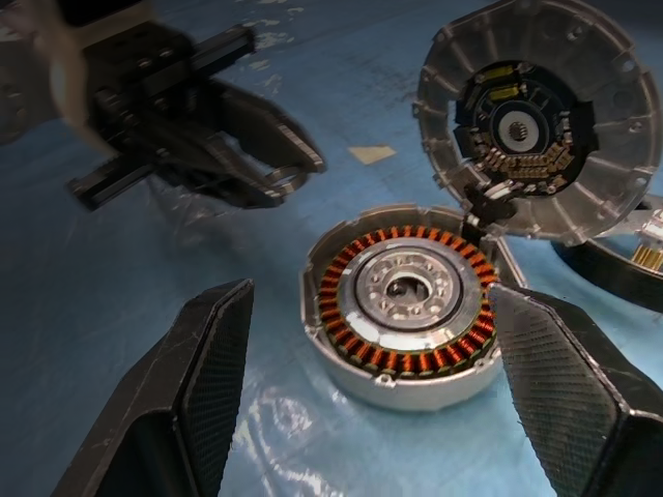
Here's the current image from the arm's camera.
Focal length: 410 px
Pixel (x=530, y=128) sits 14 cm from the camera.
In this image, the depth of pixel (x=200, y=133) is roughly 16 cm.
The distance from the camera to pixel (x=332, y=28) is 43 cm.
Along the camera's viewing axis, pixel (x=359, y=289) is 17 cm out.
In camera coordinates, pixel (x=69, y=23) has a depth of 16 cm.
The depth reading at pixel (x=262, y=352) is 18 cm.
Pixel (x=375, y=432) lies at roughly 15 cm from the camera.
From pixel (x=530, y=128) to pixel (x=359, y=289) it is 9 cm.
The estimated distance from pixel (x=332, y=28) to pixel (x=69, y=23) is 33 cm.
